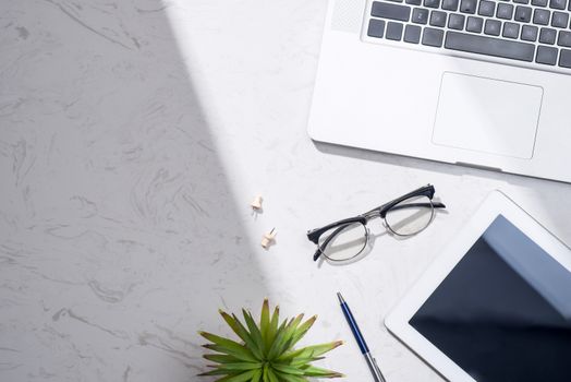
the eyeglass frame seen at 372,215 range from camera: 1.090 m
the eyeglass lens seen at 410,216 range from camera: 1.092 m
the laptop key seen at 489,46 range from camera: 1.064 m
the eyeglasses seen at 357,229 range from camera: 1.091 m
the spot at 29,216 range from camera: 1.109 m
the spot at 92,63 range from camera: 1.114 m
